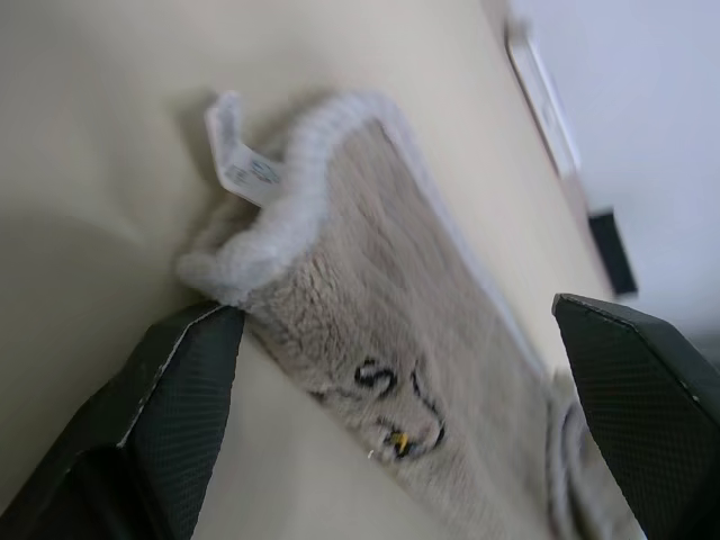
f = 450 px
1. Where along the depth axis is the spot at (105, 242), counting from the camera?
Maybe 0.08 m.
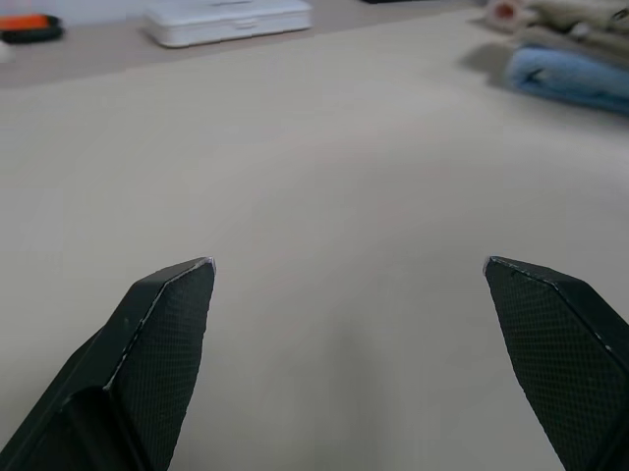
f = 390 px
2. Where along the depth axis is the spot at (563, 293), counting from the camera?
Maybe 0.07 m.
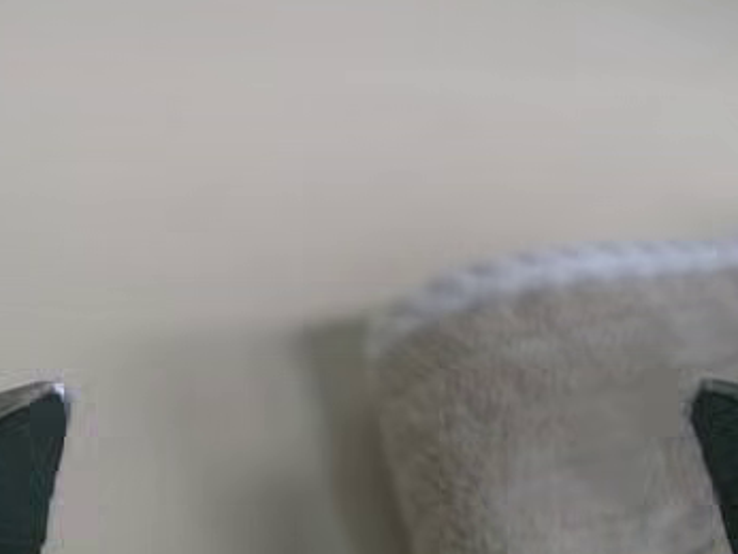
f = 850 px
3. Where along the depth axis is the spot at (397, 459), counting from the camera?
Maybe 0.15 m.
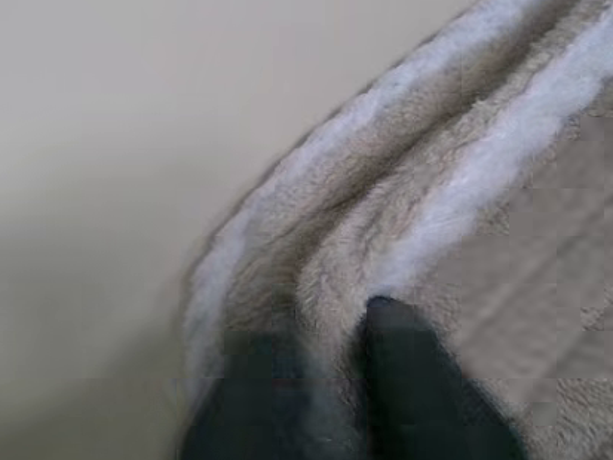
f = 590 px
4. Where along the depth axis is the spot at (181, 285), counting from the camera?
Maybe 0.11 m.
